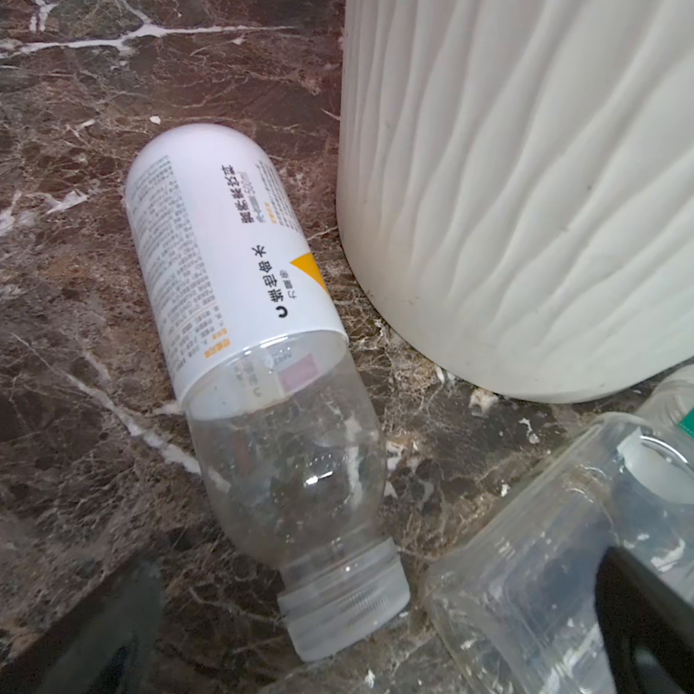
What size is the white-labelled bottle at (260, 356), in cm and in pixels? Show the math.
Real span ≈ 18.1 cm
Opposite edges: (186, 125), (352, 643)
Span in pixels = sqrt((352 - 186)^2 + (643 - 125)^2) = 544 px
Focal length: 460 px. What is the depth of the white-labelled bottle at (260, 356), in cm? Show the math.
Distance from the camera = focal length * real span / span in pixels = 460 * 18.1 / 544 = 15.3 cm
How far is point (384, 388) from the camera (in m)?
0.221
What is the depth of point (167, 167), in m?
0.175
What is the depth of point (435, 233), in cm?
16.6
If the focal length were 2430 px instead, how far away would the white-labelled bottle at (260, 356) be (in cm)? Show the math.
Distance from the camera = focal length * real span / span in pixels = 2430 * 18.1 / 544 = 80.9 cm
